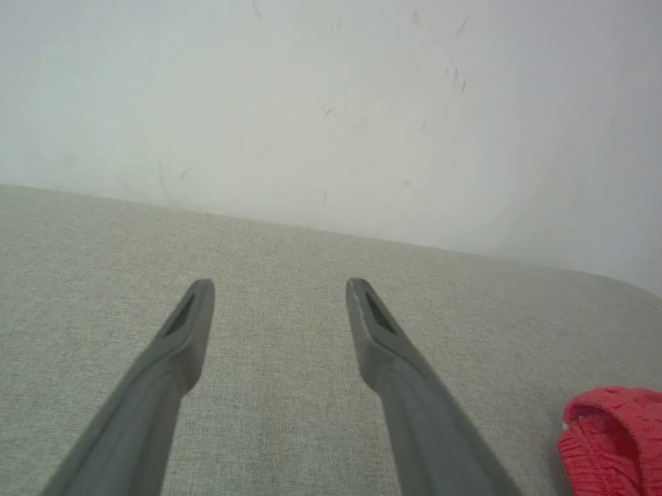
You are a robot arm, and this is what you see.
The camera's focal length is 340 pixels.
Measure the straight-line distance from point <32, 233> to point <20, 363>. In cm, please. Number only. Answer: 16.2
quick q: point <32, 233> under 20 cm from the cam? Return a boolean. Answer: false
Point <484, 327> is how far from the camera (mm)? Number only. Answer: 327
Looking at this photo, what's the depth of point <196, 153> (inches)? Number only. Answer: 19.8
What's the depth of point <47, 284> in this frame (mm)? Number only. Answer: 238
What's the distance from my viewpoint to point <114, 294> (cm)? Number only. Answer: 24.7
